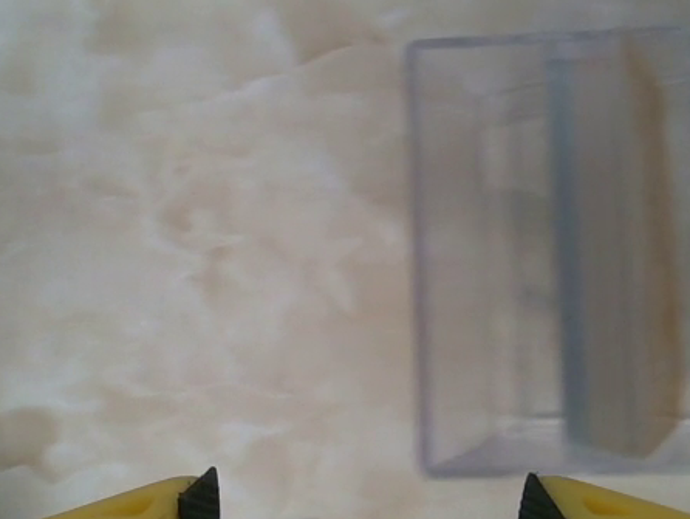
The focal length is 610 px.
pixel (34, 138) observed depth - 25.2 cm
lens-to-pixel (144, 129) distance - 23.8 cm
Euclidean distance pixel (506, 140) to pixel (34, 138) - 18.7 cm
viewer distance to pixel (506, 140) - 20.0 cm
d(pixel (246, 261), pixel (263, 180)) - 3.0 cm
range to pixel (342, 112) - 21.6 cm
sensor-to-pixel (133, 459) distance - 22.7 cm
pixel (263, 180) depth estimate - 22.2 cm
